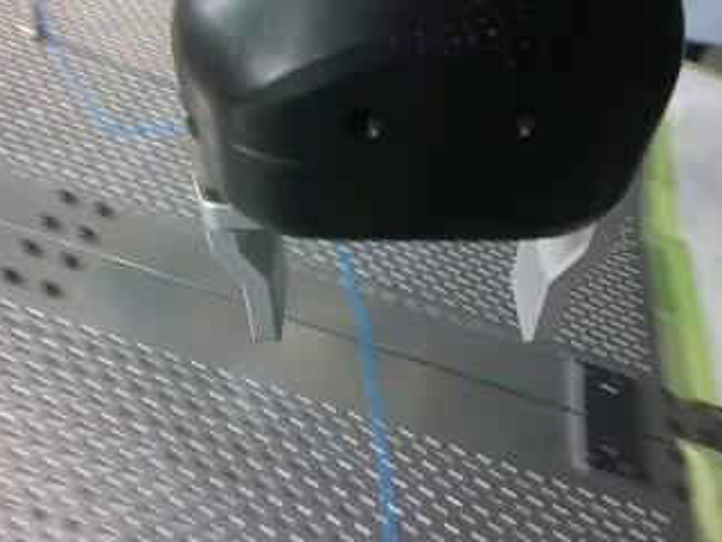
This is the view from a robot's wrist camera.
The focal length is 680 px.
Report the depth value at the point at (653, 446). 21.8 in
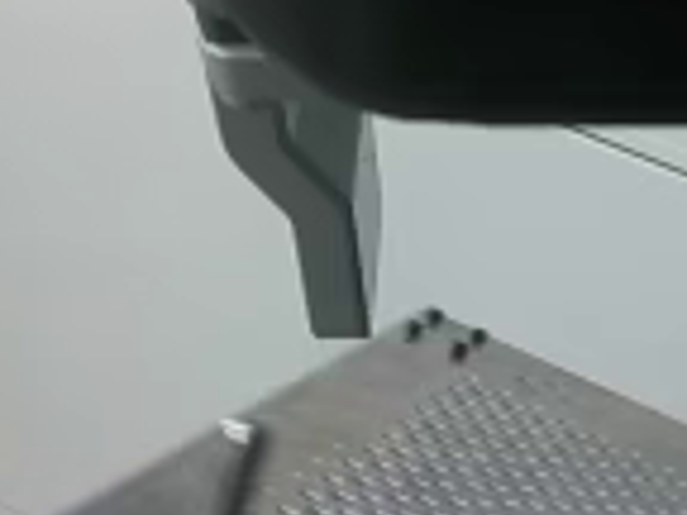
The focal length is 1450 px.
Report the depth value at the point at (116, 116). 60.5 in
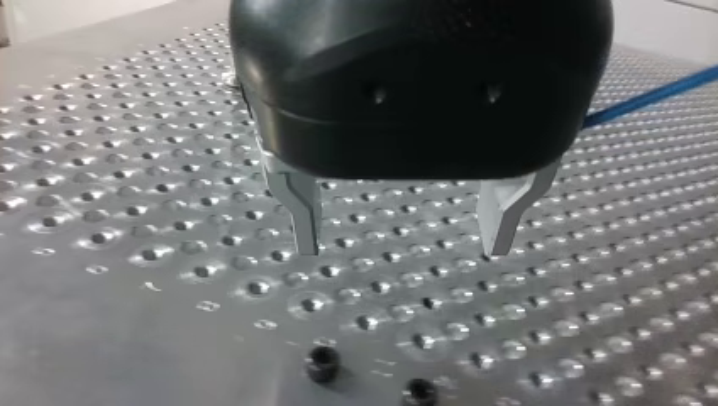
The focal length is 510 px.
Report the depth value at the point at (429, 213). 9.5 in
